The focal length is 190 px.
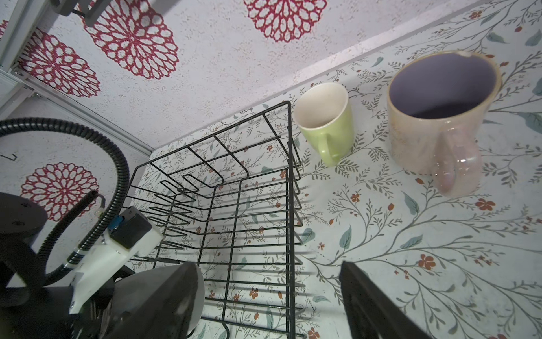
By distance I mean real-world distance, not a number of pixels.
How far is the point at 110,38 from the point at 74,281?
0.529 meters

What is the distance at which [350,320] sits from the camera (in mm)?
86

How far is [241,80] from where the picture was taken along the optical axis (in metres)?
0.542

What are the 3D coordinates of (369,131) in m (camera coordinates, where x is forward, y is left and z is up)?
(0.335, -0.177, 0.057)

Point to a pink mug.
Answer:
[437,117]

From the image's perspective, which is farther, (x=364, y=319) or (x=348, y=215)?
(x=348, y=215)

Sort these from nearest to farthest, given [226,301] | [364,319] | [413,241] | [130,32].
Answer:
[364,319] → [413,241] → [226,301] → [130,32]

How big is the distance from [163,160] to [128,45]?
34.7cm

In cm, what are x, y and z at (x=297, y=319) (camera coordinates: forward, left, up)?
(26.5, -4.1, -20.0)

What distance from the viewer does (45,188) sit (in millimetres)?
564

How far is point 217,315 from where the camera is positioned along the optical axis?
0.329 m

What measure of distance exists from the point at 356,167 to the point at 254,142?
25.3cm

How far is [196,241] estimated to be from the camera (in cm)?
43.1

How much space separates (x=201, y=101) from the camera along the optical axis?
609 millimetres

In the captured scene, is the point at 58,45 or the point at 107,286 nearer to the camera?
the point at 107,286

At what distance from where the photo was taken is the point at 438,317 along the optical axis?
0.201 metres

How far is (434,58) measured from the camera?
0.211 meters

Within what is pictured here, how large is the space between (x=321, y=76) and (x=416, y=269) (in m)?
0.404

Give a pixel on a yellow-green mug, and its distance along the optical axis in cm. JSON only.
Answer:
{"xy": [325, 126], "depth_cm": 25.9}
